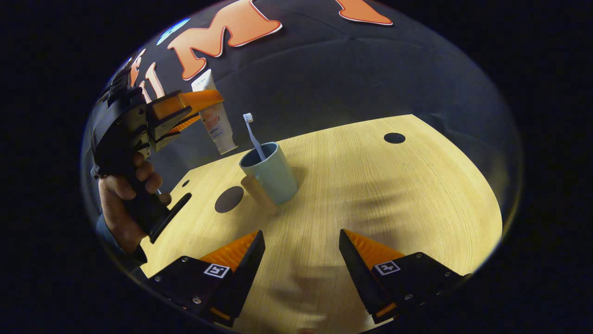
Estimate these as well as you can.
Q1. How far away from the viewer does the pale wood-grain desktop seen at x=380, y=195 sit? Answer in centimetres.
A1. 19.4 cm

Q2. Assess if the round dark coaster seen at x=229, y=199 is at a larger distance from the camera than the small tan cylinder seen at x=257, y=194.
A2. Yes

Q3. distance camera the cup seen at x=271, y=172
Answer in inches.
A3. 8.9 in

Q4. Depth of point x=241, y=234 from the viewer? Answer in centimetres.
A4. 23.0 cm

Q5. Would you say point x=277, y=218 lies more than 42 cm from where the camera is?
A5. No

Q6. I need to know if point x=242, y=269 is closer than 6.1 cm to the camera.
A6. No

